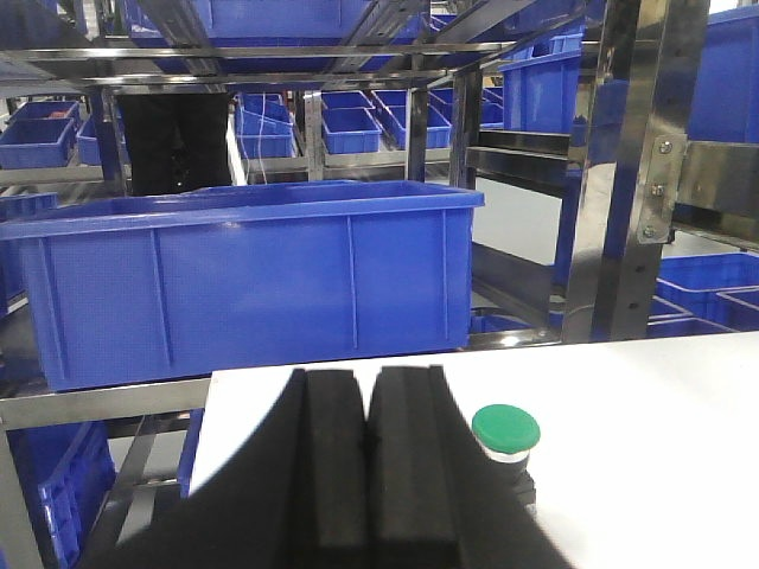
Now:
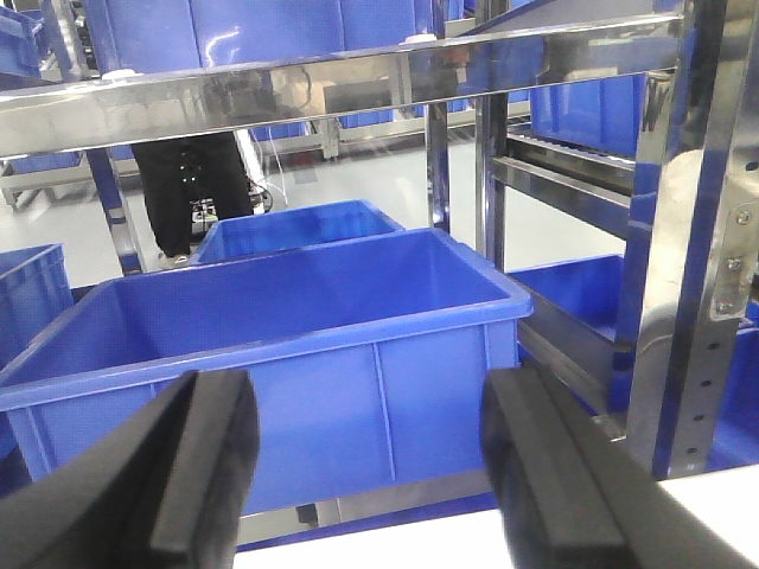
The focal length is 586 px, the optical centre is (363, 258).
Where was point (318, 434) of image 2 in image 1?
[291, 299]
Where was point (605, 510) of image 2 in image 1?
on the gripper
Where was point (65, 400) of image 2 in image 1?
[72, 238]
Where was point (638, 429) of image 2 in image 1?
[572, 335]
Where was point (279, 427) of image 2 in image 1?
[258, 287]
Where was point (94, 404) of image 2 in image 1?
[97, 245]
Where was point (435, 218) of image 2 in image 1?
hidden
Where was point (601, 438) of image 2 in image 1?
on the gripper
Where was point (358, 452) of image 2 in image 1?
[325, 320]
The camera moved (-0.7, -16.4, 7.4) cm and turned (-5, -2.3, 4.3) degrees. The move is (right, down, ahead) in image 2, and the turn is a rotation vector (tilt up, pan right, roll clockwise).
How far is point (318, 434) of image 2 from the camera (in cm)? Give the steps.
Same point in image 1: (291, 299)
Lens distortion: small
With the camera's turn undone = (291, 299) rotated by (5, 2.3, -4.3) degrees = (316, 252)
Parallax in y = 252 − 434 = -182 px
Pixels from centre = 252 − 258 = -6 px
Depth = (focal length × move down − pixels from centre × move ahead) ÷ parallax = (586 × (-16.4) − (-6) × 7.4) ÷ (-182) = (-9610.4 − (-44.4)) ÷ (-182) = -9566 ÷ (-182) = 52.6 cm
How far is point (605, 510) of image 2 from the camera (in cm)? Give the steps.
Same point in image 1: it moves with the camera, so can't triangulate
Depth by eye ≈ 7.4 cm
